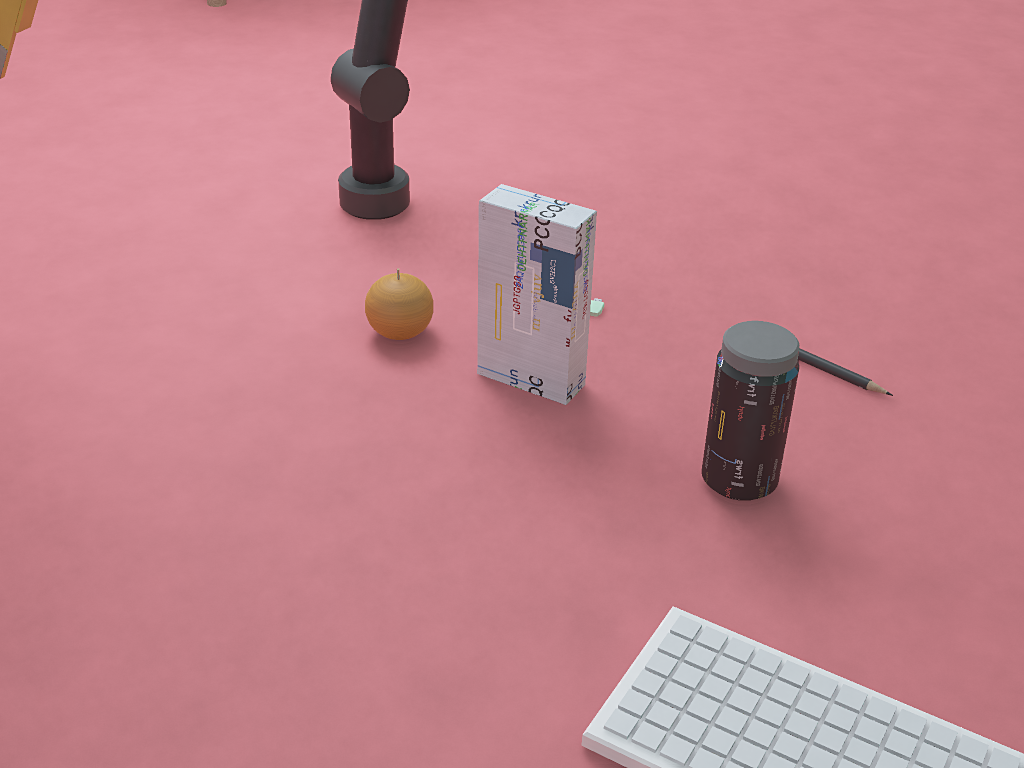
**Question:** Say the depth of the jar at <750, 410>.
**Answer:** 37.1 in

**Question:** How far does the surface at <709, 579> lie from the point of view of this shot?
**Answer:** 36.5 in

**Question:** Please report the distance between the lens and the box at <534, 291>.
**Answer:** 41.3 in

**Question:** Report the point-to-point distance between the box at <534, 291> and the surface at <496, 69>.
**Answer:** 29.1 in

**Question:** is the surface at <496, 69> behind the surface at <839, 723> depth-wise
Answer yes or no.
**Answer:** yes

**Question:** camera distance: the surface at <675, 392> less than the surface at <793, 718>? Answer yes or no.
**Answer:** no

